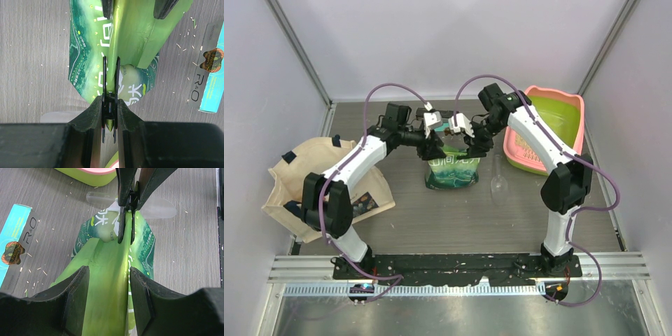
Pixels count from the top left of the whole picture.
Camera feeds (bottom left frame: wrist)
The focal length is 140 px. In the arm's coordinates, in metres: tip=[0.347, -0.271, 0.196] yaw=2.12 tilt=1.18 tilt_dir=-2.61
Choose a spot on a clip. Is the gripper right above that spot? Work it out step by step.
Clip: at (127, 283)
Going straight down, the gripper lands at: (108, 271)
Error right in the picture: about 0.019 m
Error up in the picture: about -0.015 m
Picture right, in the arm's axes = (cos(yaw), sin(yaw)) = (cos(2.12), sin(2.12)) = (-0.522, 0.853)
Picture up, in the arm's axes = (-sin(yaw), cos(yaw)) = (-0.853, -0.522)
Move = error right * picture right + error up * picture up = 0.019 * (-0.522, 0.853) + (-0.015) * (-0.853, -0.522) = (0.003, 0.024) m
Target = tip + move = (0.347, -0.271) + (0.003, 0.024) = (0.350, -0.247) m
Distance to move = sqrt(0.003^2 + 0.024^2) = 0.024 m
Lined up (within 0.02 m)? 0.024 >= 0.02, so no
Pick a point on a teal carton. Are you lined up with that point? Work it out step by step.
Teal carton: at (15, 246)
Going straight down, the gripper lands at: (108, 271)
Error right in the picture: about -0.185 m
Error up in the picture: about 0.067 m
Picture right, in the arm's axes = (cos(yaw), sin(yaw)) = (cos(2.12), sin(2.12)) = (-0.522, 0.853)
Picture up, in the arm's axes = (-sin(yaw), cos(yaw)) = (-0.853, -0.522)
Move = error right * picture right + error up * picture up = -0.185 * (-0.522, 0.853) + 0.067 * (-0.853, -0.522) = (0.039, -0.193) m
Target = tip + move = (0.347, -0.271) + (0.039, -0.193) = (0.386, -0.464) m
Distance to move = sqrt(0.039^2 + (-0.193)^2) = 0.197 m
Lined up (within 0.02 m)? 0.197 >= 0.02, so no
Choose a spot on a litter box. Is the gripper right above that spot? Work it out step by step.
Litter box: at (87, 175)
Going straight down, the gripper lands at: (108, 271)
Error right in the picture: about -0.047 m
Error up in the picture: about 0.248 m
Picture right, in the arm's axes = (cos(yaw), sin(yaw)) = (cos(2.12), sin(2.12)) = (-0.522, 0.853)
Picture up, in the arm's axes = (-sin(yaw), cos(yaw)) = (-0.853, -0.522)
Move = error right * picture right + error up * picture up = -0.047 * (-0.522, 0.853) + 0.248 * (-0.853, -0.522) = (-0.187, -0.170) m
Target = tip + move = (0.347, -0.271) + (-0.187, -0.170) = (0.160, -0.441) m
Distance to move = sqrt((-0.187)^2 + (-0.170)^2) = 0.253 m
Lined up (within 0.02 m)? 0.253 >= 0.02, so no
